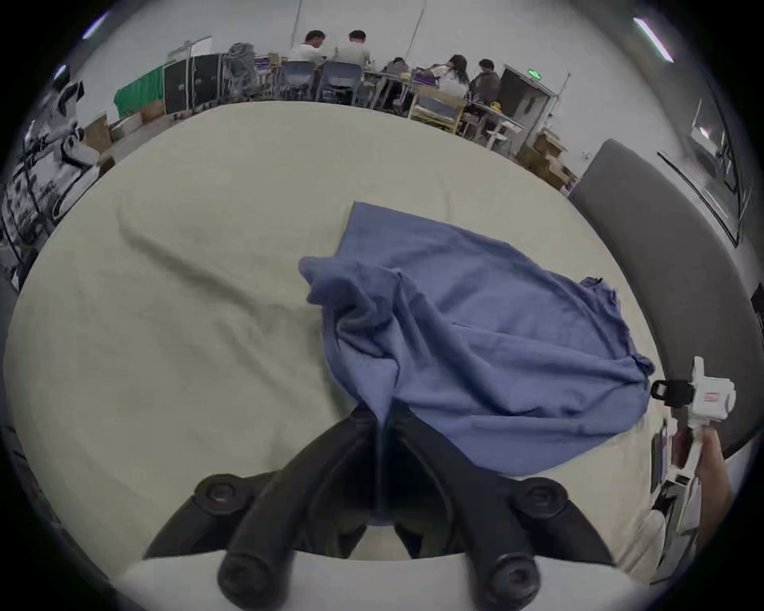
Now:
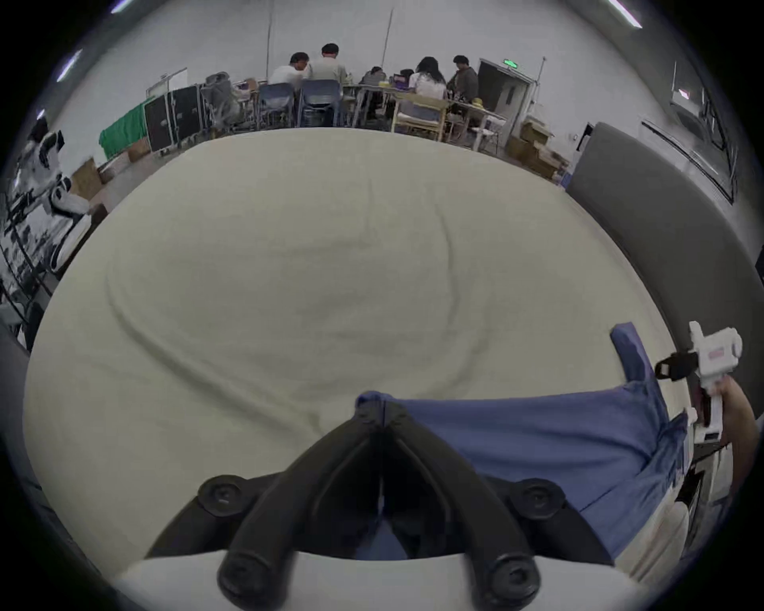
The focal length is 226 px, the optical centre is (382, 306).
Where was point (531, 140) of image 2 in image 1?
[544, 151]
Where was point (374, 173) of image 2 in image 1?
[386, 147]
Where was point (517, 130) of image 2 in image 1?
[532, 140]
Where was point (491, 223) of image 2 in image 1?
[489, 204]
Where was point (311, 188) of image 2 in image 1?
[328, 151]
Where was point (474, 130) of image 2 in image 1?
[488, 133]
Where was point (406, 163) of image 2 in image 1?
[417, 145]
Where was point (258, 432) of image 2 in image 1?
[249, 330]
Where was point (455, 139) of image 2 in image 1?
[468, 138]
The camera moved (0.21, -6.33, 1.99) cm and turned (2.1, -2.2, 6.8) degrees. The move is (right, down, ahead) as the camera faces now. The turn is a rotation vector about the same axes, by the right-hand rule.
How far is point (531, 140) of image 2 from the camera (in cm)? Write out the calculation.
Match in image 1: (544, 151)
Lens distortion: too large to triangulate
Estimated depth ≈ 362.8 cm
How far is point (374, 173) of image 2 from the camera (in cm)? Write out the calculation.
Match in image 1: (386, 147)
Lens distortion: too large to triangulate
Estimated depth ≈ 44.3 cm
